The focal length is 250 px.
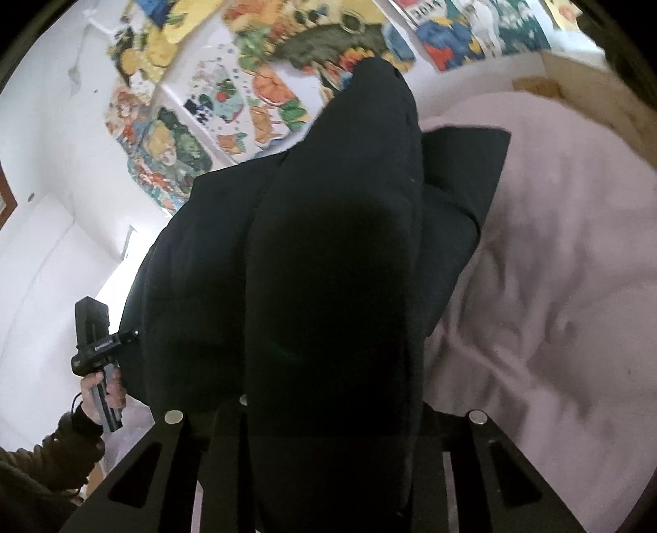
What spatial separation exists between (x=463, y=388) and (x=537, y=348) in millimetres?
55

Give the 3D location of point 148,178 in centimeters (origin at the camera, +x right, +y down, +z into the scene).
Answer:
(-71.7, -43.0, 76.7)

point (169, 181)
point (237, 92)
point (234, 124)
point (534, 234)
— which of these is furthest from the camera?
point (169, 181)

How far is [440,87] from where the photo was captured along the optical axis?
0.34 m

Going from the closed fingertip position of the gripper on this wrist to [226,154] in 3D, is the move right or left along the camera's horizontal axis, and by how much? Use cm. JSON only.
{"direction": "left", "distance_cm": 28.1}

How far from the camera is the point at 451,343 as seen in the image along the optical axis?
0.501 ft

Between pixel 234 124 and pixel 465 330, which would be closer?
pixel 465 330

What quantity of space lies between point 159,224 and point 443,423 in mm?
1335

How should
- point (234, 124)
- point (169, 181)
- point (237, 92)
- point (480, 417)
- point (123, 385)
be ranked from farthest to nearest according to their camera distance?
point (169, 181) > point (234, 124) > point (237, 92) > point (123, 385) > point (480, 417)

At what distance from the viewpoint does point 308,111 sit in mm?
466

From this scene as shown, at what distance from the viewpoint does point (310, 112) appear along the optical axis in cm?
46.8

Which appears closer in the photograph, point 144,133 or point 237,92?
point 237,92

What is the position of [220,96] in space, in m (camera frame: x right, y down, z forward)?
(-0.262, -0.473, 0.457)

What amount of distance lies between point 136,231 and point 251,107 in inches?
47.67

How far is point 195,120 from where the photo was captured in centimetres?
52.3

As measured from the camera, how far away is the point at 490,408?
111 millimetres

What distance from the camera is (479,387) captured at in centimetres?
12.3

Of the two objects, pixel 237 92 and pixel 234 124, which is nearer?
pixel 237 92

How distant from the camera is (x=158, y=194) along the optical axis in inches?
32.82

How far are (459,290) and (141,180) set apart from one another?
3.794 ft

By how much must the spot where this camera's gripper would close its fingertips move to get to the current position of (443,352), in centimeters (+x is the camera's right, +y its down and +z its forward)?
(7.9, 0.9, 2.4)

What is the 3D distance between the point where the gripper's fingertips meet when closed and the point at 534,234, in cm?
16.3

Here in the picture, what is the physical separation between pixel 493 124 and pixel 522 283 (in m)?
0.20

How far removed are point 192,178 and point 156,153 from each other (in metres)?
0.18

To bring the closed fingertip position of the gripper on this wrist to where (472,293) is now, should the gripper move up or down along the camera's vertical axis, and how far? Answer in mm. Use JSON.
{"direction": "up", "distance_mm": 30}

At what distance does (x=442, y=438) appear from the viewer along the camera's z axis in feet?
0.21

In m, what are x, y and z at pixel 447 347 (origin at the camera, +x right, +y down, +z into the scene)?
(0.083, 0.043, 0.153)
